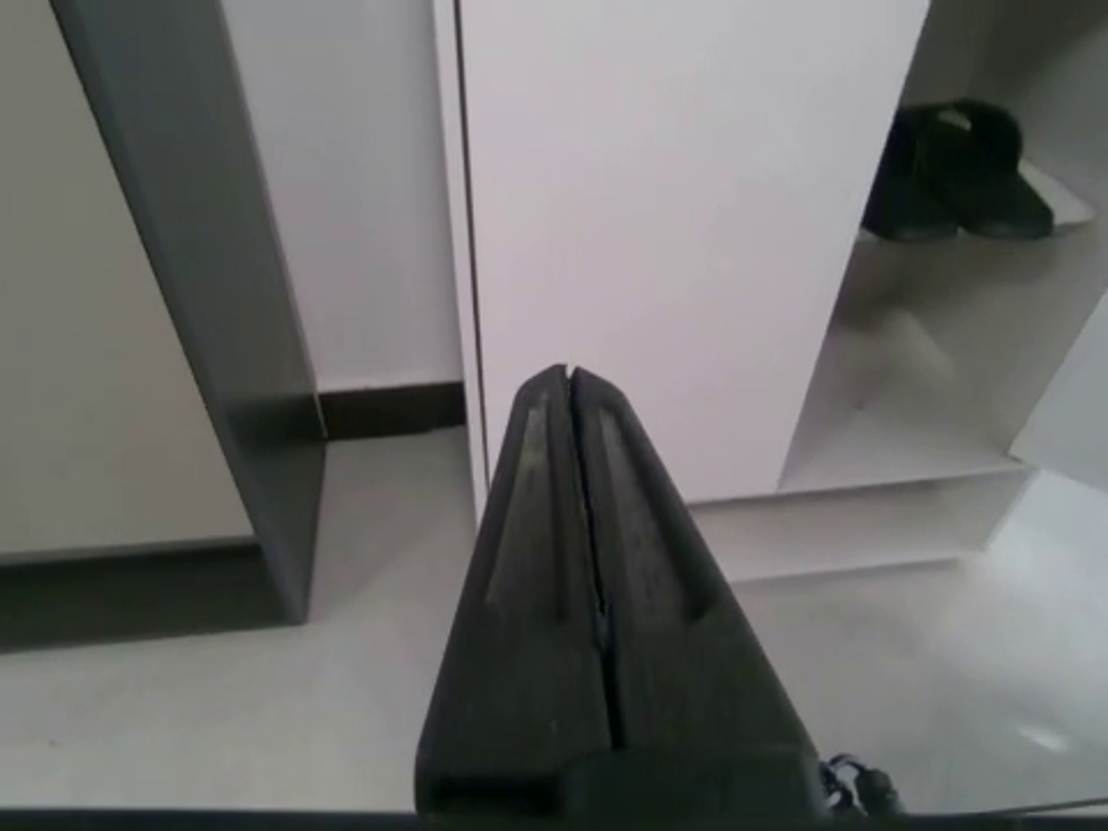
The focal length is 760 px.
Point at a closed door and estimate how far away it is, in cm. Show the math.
Position in the image: (698, 231)
Endpoints: (453, 257), (848, 257)
Apparent span = 848 - 453 = 395 px
Actual span ≈ 24.5 cm
Distance = focal length × actual span / apparent span = 760 × 24.5 / 395 = 47.1 cm
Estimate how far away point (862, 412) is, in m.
0.668
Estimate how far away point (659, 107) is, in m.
0.395
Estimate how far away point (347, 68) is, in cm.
60.1
